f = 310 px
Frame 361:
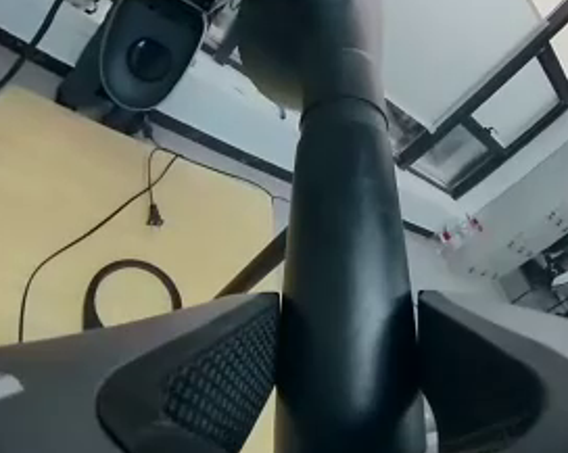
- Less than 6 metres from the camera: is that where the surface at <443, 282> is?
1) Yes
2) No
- 1)
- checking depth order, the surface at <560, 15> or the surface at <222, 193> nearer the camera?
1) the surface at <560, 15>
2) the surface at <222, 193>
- 2)
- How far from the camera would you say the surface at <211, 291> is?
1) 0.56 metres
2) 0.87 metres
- 1)
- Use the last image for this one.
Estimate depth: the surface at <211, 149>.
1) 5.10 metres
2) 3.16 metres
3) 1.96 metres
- 3)
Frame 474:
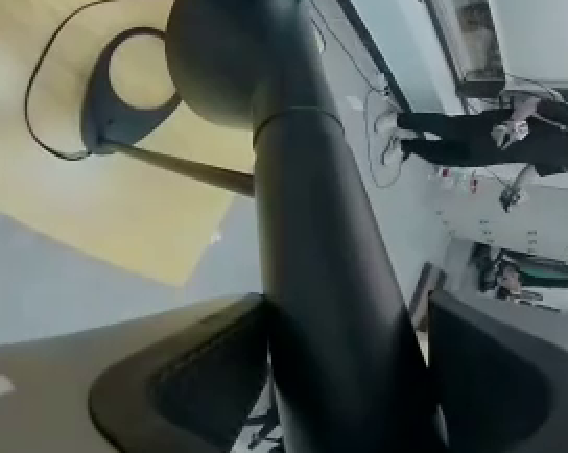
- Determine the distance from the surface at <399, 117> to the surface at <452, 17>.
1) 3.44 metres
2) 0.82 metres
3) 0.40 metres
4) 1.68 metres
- 2)
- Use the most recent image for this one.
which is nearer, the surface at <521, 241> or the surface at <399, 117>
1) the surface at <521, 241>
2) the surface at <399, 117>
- 2)
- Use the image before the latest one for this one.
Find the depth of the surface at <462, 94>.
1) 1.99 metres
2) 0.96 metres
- 1)
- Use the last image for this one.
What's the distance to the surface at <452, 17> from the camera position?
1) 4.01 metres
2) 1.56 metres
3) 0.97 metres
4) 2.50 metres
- 2)
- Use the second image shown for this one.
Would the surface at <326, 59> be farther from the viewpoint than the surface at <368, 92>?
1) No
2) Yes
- 1)
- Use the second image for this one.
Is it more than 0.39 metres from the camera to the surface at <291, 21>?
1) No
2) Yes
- 1)
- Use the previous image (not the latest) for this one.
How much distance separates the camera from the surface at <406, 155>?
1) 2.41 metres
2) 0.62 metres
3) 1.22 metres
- 1)
